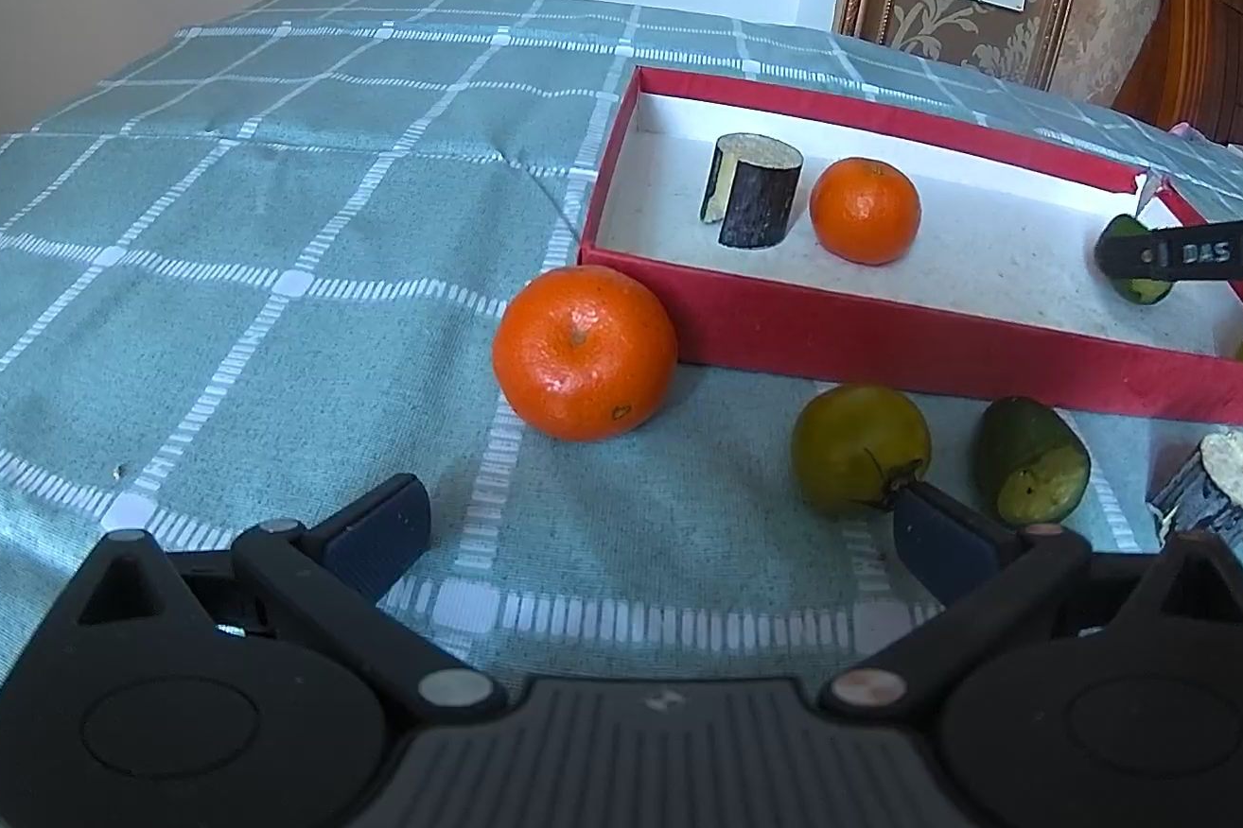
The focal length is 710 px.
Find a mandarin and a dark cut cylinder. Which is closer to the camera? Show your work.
Mandarin: pixel (585, 345), depth: about 16.1 cm
Dark cut cylinder: pixel (753, 179), depth: about 24.9 cm
Comparison: 16.1 < 24.9
Answer: mandarin
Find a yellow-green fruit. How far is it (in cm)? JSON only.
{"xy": [858, 439], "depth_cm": 15.5}
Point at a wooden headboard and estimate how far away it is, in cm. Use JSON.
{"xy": [1236, 60], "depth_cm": 93.1}
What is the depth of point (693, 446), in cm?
18.2
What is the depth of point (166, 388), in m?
0.17
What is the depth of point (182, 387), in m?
0.17
